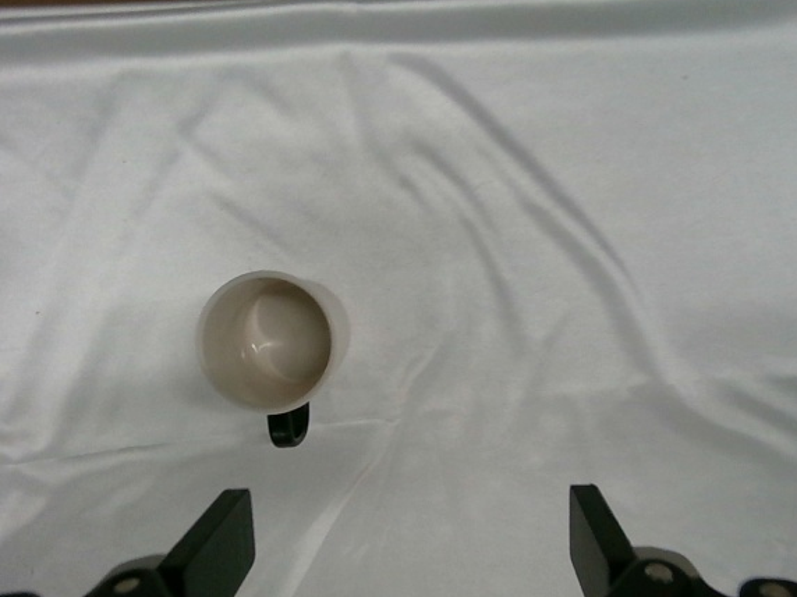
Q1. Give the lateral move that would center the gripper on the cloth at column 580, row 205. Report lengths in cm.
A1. 12.1 cm right.

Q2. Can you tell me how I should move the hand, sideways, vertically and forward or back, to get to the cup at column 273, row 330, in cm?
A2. 13.0 cm left, 0.2 cm up, 27.9 cm forward.

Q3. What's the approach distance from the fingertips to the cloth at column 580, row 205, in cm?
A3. About 29.2 cm.

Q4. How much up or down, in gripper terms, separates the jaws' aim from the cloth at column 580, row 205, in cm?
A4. 10.3 cm up.

